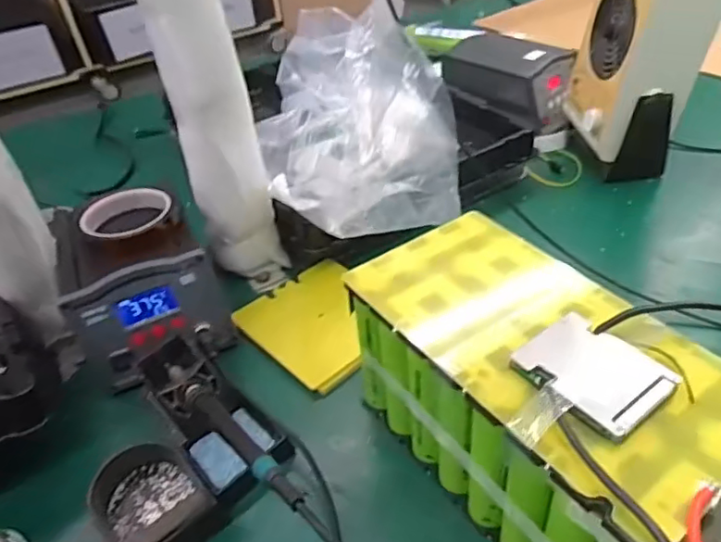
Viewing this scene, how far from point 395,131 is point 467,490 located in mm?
383

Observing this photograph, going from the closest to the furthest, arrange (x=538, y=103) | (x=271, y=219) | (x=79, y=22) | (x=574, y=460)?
1. (x=574, y=460)
2. (x=271, y=219)
3. (x=538, y=103)
4. (x=79, y=22)

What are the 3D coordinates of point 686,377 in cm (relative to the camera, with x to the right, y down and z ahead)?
(19.5, 6.4, 33.3)

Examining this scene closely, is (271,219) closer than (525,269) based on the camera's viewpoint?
No

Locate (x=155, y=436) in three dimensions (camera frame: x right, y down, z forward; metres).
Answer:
(-0.192, 0.159, 0.573)

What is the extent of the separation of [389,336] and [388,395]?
3.07 inches

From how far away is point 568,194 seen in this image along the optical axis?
2.463 feet

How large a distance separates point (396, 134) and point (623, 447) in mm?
428

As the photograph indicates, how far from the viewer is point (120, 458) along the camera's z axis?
487 mm

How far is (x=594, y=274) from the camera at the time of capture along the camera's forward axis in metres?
0.582

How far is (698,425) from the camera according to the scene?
30.9 centimetres

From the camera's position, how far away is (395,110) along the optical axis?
629 millimetres

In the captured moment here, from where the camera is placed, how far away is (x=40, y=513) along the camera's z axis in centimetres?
50.6

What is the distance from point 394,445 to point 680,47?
55.3 centimetres

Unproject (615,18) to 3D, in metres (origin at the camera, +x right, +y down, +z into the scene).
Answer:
(0.313, -0.306, 0.700)

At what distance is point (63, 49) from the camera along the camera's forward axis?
2315 millimetres

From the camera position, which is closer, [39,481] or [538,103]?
[39,481]

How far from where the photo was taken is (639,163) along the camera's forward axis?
741mm

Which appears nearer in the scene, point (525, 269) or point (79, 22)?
point (525, 269)

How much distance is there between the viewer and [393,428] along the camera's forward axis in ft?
1.587

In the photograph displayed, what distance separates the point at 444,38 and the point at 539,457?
0.949m

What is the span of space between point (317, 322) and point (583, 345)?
1.274ft

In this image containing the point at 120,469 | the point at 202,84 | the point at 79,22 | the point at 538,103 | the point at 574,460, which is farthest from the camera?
the point at 79,22
